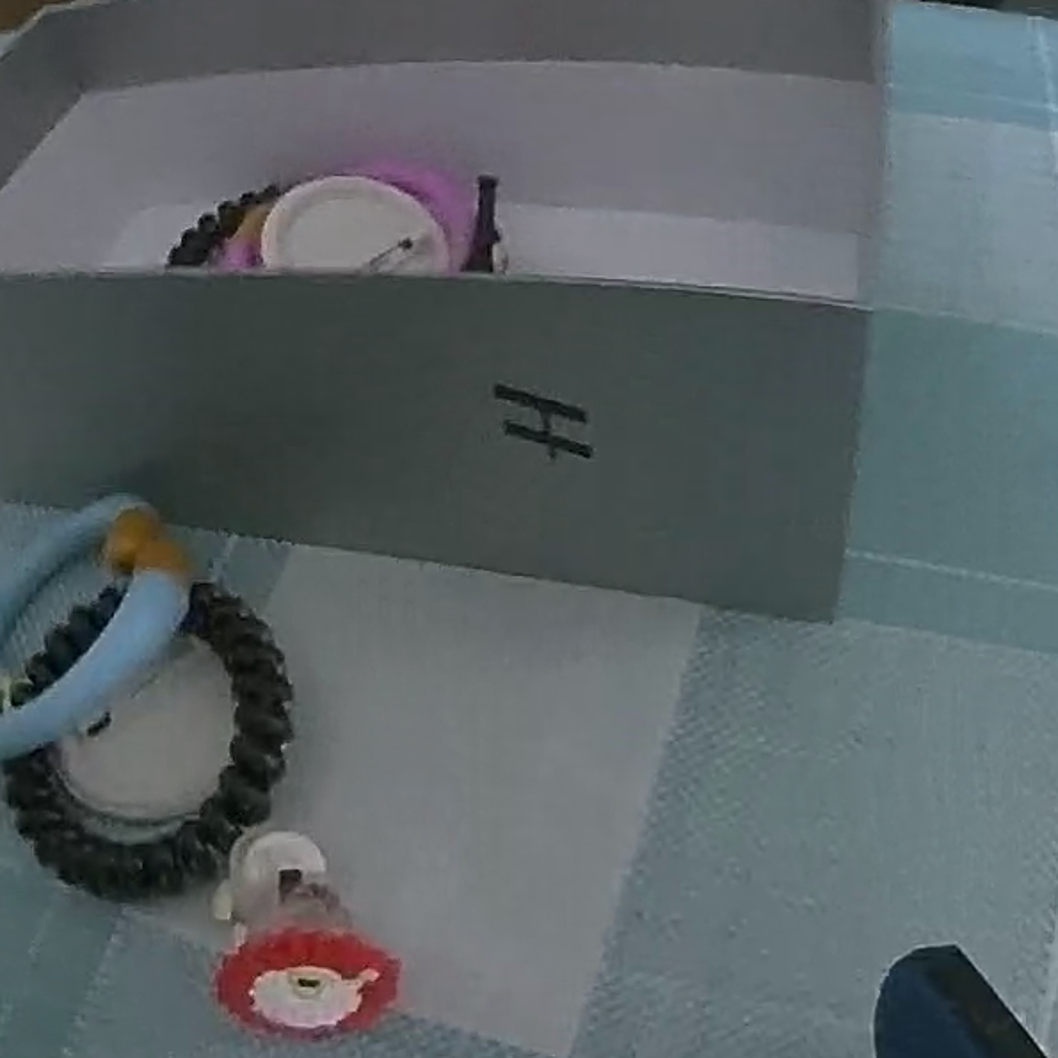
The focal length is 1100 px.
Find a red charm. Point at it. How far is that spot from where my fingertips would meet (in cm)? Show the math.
Where the fingertips would meet: pixel (439, 938), depth ~ 12.9 cm
Red charm: pixel (285, 980), depth ~ 13.2 cm
Forward = object depth - fingertip depth = 13.2 - 12.9 = 0.3 cm
Right of the fingertips ~ -1.9 cm
Down from the fingertips ~ 0.7 cm
Total distance = sqrt(forward**2 + right**2 + down**2) = sqrt(0.3**2 + (-1.9)**2 + 0.7**2) = 2.0 cm
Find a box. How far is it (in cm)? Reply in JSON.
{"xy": [641, 411], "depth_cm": 13.2}
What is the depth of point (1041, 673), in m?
0.14
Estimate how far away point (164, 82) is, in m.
0.22
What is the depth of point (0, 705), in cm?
17.9
